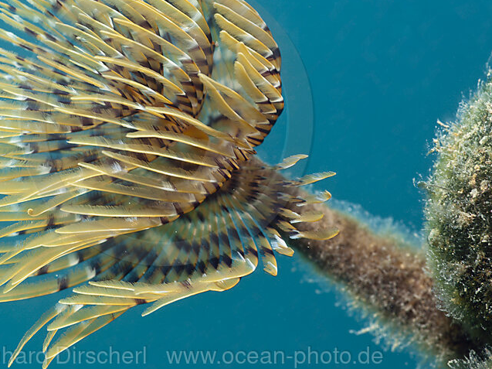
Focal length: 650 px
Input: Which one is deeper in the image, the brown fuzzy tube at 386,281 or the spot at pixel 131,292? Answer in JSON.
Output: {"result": "brown fuzzy tube at 386,281"}
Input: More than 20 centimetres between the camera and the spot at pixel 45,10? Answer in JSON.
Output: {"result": false}
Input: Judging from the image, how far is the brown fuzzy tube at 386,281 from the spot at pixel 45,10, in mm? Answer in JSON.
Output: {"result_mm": 91}
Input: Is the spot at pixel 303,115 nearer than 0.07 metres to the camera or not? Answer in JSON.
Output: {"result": false}
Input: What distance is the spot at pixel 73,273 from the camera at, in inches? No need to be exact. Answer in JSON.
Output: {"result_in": 5}
